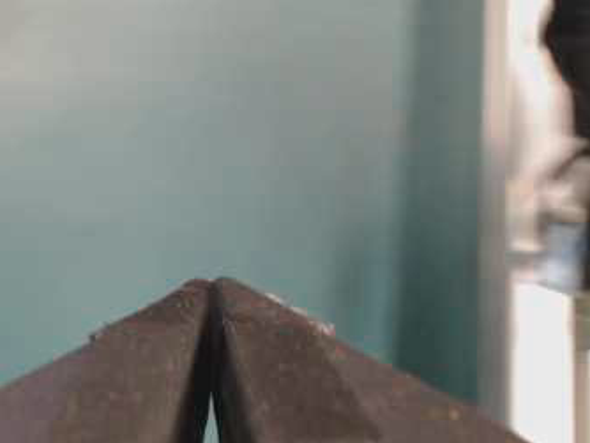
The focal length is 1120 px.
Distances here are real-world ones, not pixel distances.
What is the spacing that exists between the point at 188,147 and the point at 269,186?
2.4cm

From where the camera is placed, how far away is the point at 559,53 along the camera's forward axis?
0.230 m

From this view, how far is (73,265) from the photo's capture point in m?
0.277

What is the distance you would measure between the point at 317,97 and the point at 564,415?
111 mm

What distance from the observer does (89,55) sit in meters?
0.308

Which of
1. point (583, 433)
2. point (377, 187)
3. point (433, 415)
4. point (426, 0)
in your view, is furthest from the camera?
point (426, 0)

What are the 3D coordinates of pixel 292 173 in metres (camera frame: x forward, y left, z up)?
(0.300, 0.001, 0.013)

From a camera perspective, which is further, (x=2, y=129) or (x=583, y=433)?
(x=2, y=129)

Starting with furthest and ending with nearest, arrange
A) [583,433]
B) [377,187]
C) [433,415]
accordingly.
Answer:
[377,187] > [583,433] > [433,415]

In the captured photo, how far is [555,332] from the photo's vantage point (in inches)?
10.25

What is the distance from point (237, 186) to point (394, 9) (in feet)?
0.251

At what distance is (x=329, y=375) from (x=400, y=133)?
0.701 feet

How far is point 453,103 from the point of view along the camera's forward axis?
319 millimetres

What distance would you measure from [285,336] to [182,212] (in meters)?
0.175

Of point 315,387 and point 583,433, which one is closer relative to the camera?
point 315,387

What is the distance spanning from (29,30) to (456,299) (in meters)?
0.137

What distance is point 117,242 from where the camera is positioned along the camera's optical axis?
28.2 centimetres

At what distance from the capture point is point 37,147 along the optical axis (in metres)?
0.292

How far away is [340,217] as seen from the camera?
296 millimetres

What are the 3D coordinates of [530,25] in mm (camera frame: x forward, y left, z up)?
(309, -62, 52)

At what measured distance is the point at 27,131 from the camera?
0.294 meters

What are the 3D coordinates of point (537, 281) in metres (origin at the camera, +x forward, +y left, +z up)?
(0.257, -0.054, -0.014)

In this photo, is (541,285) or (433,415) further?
(541,285)
